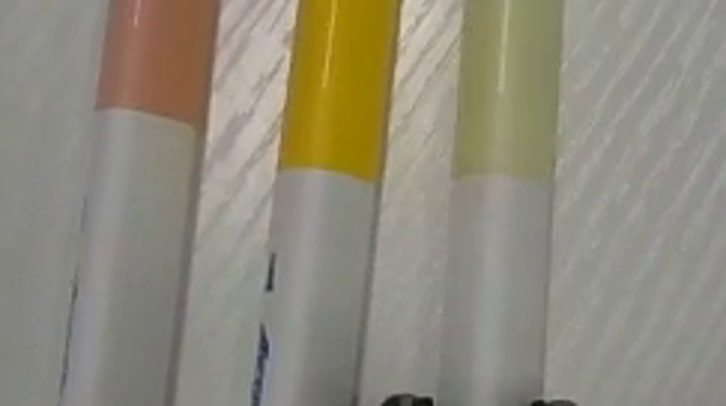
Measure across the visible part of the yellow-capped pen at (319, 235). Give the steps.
Actual span: about 1.3 cm
Opposite edges: (269, 230), (370, 241)
Apparent span = sqrt((370 - 269)^2 + (241 - 230)^2) = 102 px
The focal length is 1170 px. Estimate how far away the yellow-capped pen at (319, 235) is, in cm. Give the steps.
Depth = focal length * actual span / apparent span = 1170 * 1.3 / 102 = 14.9 cm
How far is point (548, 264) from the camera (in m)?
0.149
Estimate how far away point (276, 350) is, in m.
0.144
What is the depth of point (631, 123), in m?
0.151
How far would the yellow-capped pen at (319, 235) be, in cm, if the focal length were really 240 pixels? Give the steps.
Depth = focal length * actual span / apparent span = 240 * 1.3 / 102 = 3.1 cm
